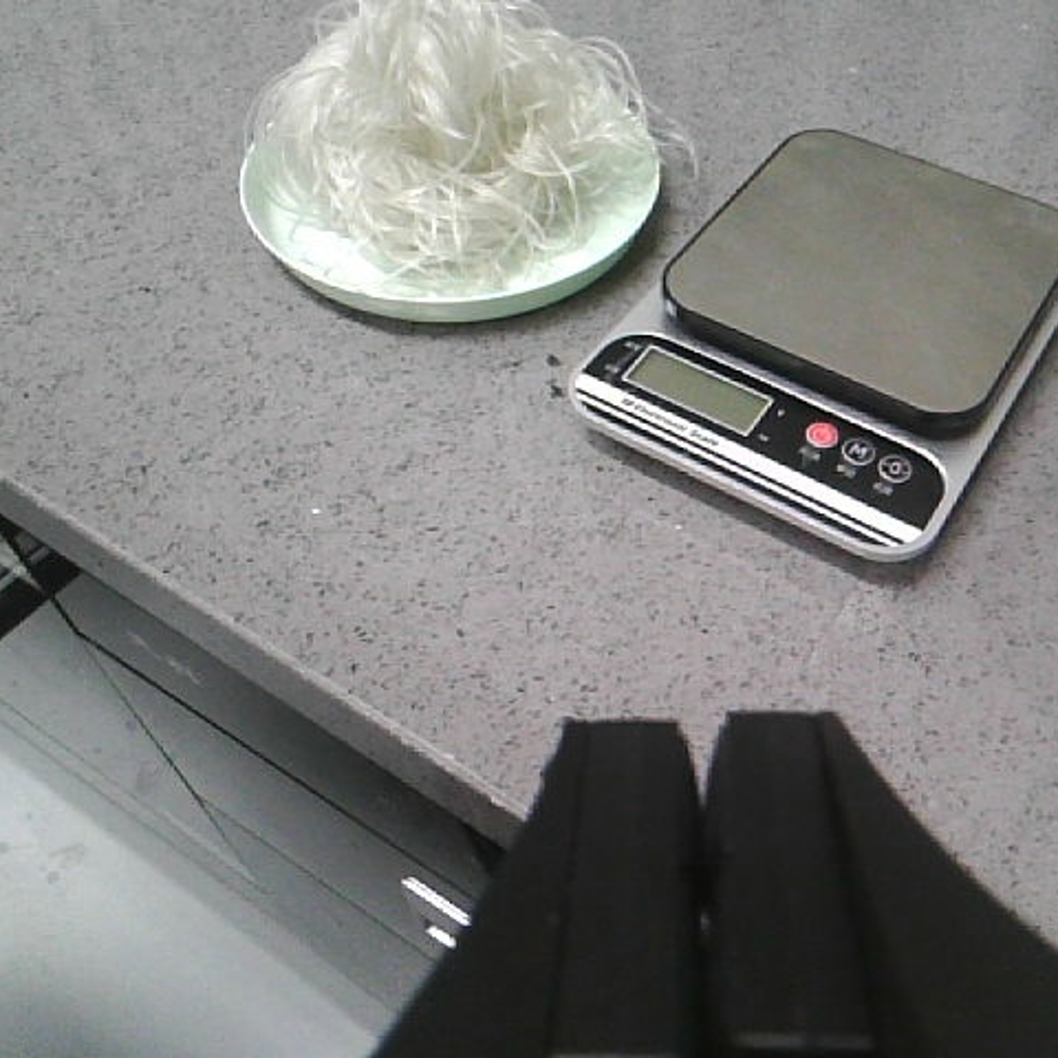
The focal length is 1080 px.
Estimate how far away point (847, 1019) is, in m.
0.073
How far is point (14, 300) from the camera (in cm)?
45.2
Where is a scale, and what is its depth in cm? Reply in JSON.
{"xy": [832, 353], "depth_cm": 40.3}
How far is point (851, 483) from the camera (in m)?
0.382
